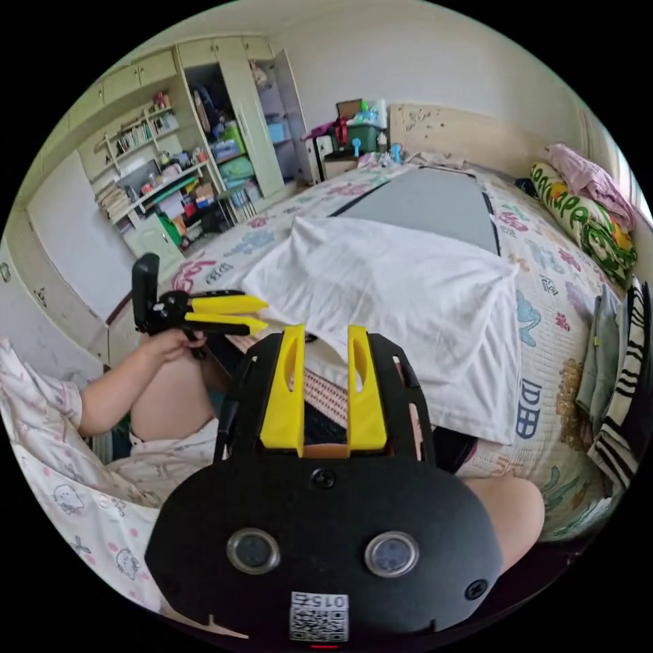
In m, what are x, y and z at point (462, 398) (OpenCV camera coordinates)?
(0.221, 0.107, 0.259)

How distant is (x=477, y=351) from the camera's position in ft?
0.955

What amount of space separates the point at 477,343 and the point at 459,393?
109mm

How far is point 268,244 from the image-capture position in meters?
0.701

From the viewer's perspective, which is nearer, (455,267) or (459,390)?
(459,390)

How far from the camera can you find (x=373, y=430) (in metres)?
0.063

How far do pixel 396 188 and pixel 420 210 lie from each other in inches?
14.70

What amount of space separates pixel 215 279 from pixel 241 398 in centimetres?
67.7

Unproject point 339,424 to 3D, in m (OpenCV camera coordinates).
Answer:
(0.021, 0.152, 0.299)

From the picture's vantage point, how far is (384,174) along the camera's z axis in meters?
1.198

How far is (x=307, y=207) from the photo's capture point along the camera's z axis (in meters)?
0.883

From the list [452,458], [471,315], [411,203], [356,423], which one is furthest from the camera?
[411,203]

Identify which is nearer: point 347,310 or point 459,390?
point 459,390

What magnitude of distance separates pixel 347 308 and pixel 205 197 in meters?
3.166

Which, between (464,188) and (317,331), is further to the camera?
(464,188)

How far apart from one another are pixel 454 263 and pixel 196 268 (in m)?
0.935

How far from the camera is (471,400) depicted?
0.254 m

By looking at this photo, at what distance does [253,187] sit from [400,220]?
10.521 feet

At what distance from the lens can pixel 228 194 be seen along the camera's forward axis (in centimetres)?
192.6

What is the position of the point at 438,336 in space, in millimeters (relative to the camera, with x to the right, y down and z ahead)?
(201, 7, 314)

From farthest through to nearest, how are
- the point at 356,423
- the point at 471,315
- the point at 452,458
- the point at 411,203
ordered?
1. the point at 411,203
2. the point at 471,315
3. the point at 452,458
4. the point at 356,423

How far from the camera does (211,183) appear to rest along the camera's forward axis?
207.0cm

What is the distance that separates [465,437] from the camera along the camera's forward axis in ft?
0.776
